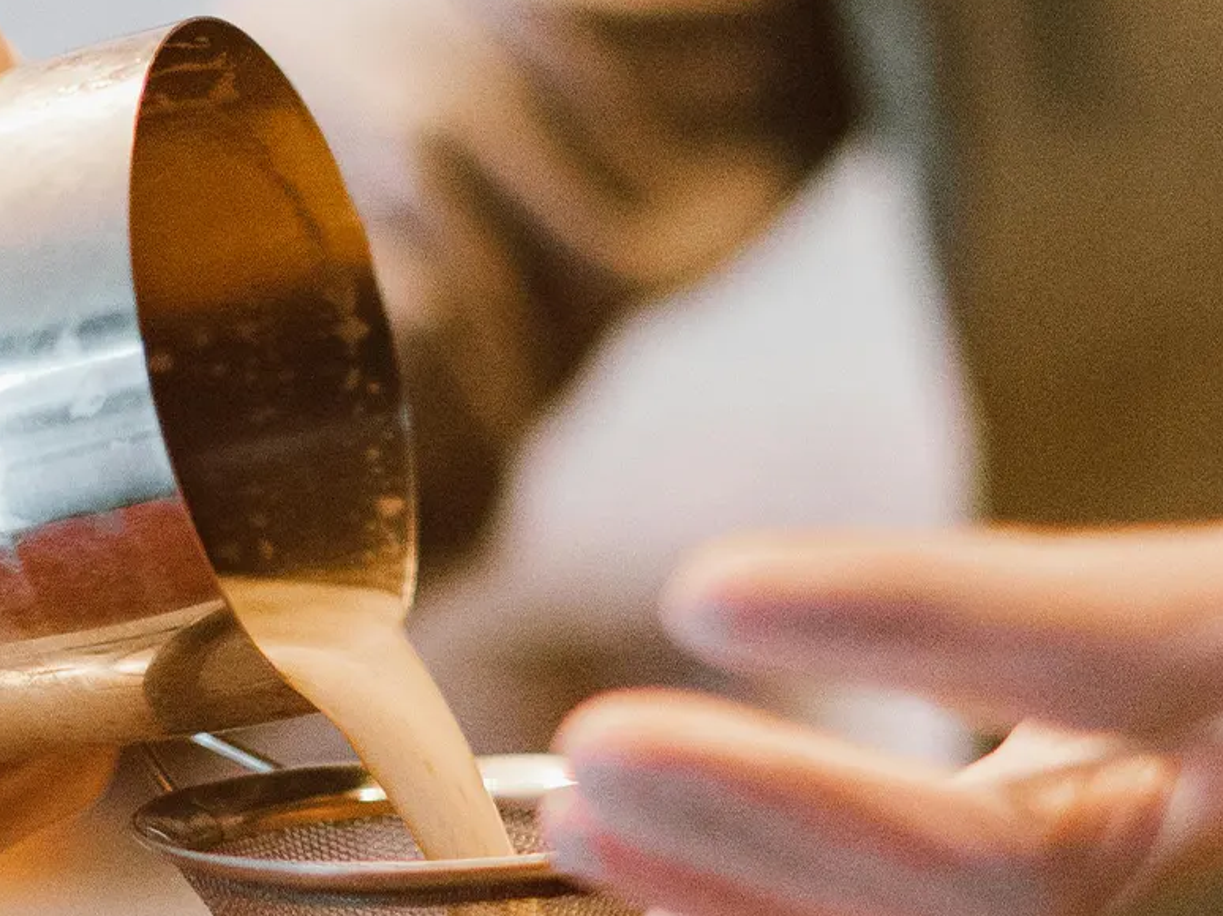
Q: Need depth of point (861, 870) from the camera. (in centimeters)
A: 25.2
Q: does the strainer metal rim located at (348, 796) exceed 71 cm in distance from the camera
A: no
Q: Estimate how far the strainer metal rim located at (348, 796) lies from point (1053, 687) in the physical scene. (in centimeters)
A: 15.4
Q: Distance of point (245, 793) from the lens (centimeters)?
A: 37.9
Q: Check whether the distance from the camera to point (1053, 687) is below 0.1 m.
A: no
